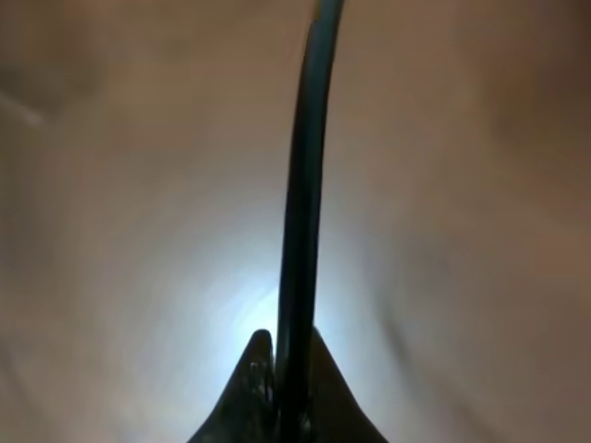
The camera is 225mm above the table.
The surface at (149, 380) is 0mm above the table.
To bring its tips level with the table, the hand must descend 141mm.
